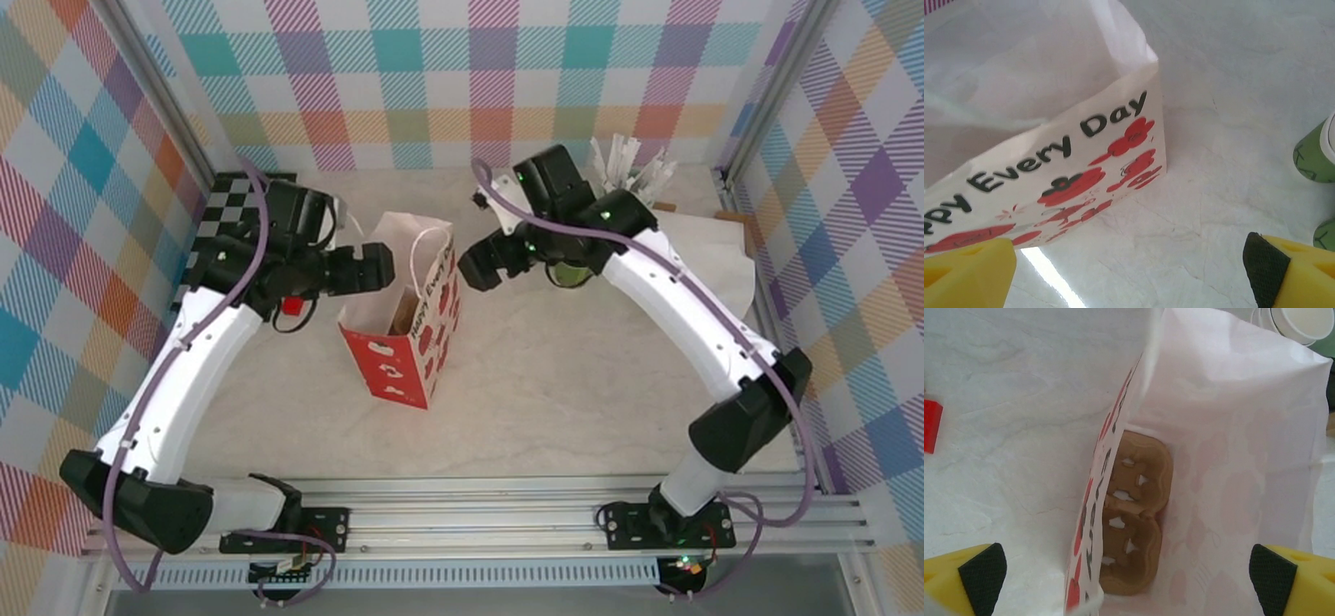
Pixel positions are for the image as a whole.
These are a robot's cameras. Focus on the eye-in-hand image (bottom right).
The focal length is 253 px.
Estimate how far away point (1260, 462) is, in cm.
19.3
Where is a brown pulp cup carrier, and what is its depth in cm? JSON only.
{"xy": [1135, 513], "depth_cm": 35.1}
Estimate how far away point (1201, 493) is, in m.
0.266
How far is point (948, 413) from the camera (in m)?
0.325
